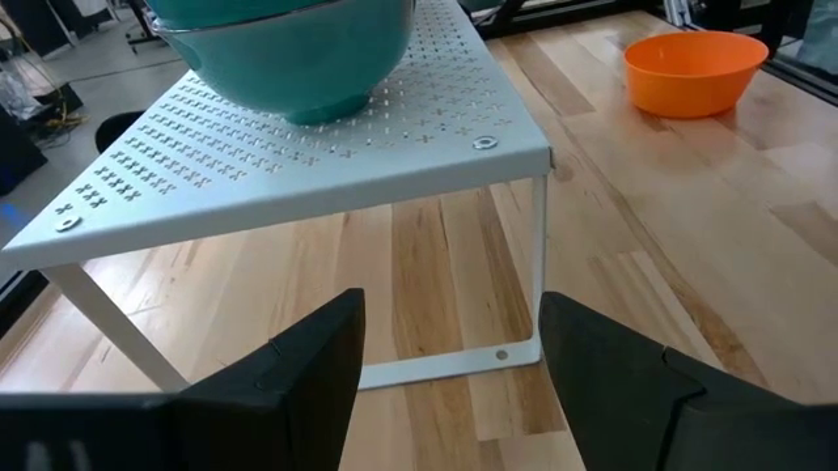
How far are the pincers' tips from the platform at (452,360)?
1) 11.3 in
2) 41.3 in
3) 21.6 in
4) 5.9 in
4) 5.9 in
